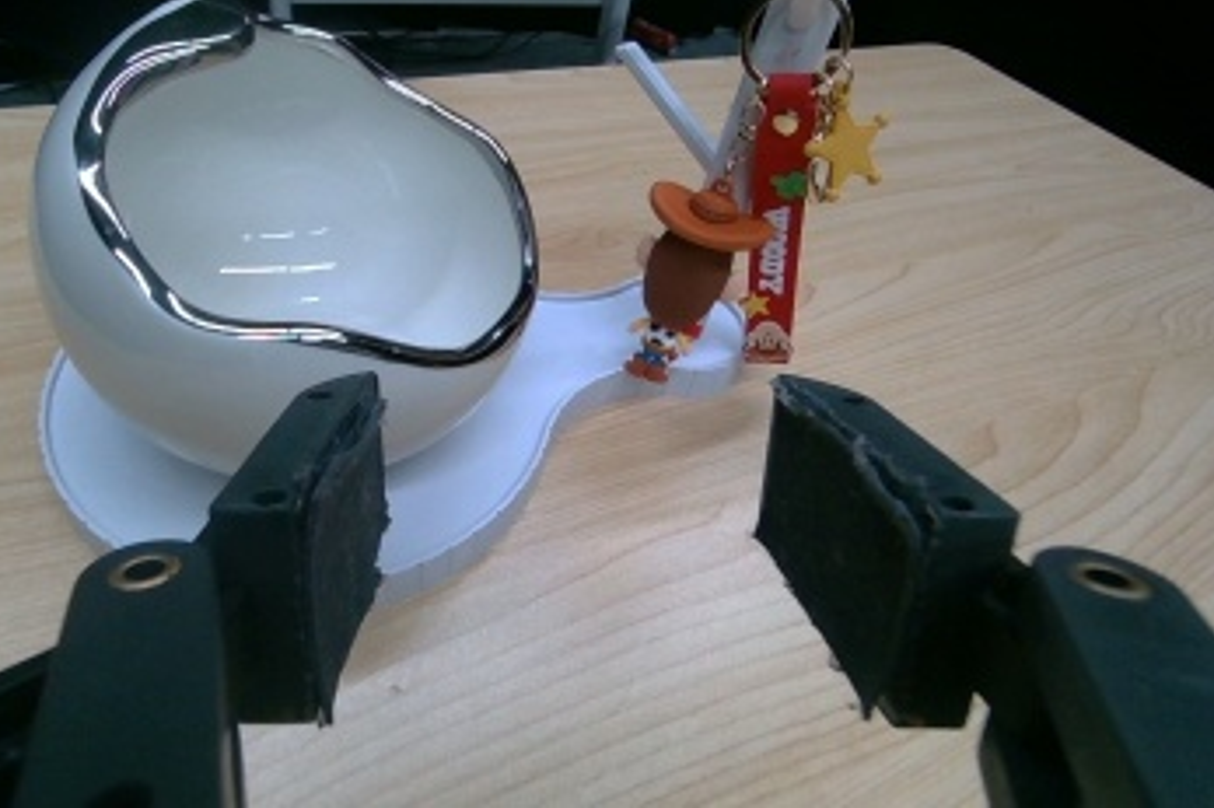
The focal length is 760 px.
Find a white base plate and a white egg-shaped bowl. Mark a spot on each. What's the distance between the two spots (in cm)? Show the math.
White base plate: at (134, 491), depth ≈ 22.2 cm
White egg-shaped bowl: at (285, 225), depth ≈ 25.3 cm
Offset in the image plane ≈ 9.2 cm
Depth offset = 25.3 - 22.2 = 3.1 cm
Straight-line distance = √(offset in the image plane² + depth offset²) = √(9.2² + 3.1²) = 9.7 cm
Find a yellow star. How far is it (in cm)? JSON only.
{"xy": [841, 148], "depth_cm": 22.2}
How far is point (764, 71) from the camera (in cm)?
22.3
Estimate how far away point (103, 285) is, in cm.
16.2
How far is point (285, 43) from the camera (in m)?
0.22
